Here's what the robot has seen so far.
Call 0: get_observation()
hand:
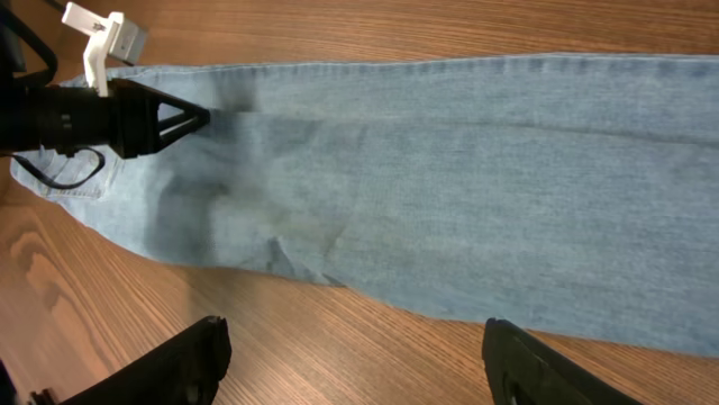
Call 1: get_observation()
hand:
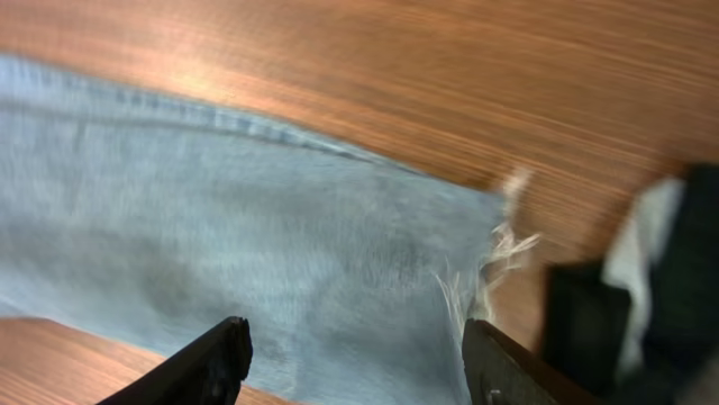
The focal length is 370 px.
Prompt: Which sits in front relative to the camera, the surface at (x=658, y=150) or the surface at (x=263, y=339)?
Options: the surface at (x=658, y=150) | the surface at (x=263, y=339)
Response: the surface at (x=658, y=150)

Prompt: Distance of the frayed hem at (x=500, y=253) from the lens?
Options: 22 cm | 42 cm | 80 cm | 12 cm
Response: 22 cm

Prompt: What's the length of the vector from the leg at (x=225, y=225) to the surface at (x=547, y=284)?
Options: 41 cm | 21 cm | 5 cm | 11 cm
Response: 21 cm

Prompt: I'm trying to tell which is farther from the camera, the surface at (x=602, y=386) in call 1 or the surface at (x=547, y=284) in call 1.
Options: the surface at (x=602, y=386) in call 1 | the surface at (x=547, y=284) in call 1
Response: the surface at (x=547, y=284) in call 1

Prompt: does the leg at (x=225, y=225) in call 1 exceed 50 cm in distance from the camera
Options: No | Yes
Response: No

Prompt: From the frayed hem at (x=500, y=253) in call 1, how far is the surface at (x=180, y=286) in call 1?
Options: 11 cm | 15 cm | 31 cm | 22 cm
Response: 22 cm

